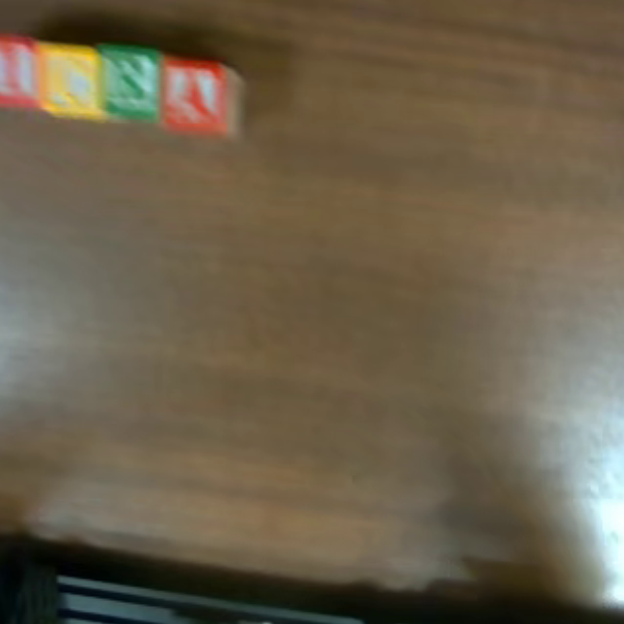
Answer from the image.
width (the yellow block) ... 0.028 metres.
